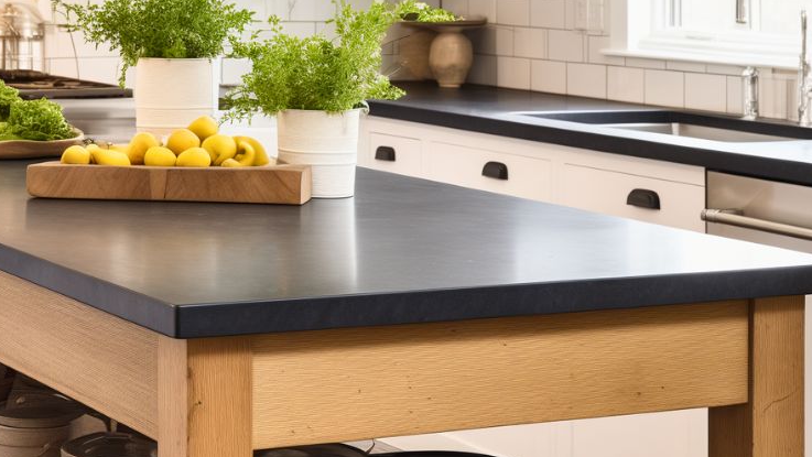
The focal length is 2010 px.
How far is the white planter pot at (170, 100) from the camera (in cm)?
345.3
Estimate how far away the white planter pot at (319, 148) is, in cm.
315.6
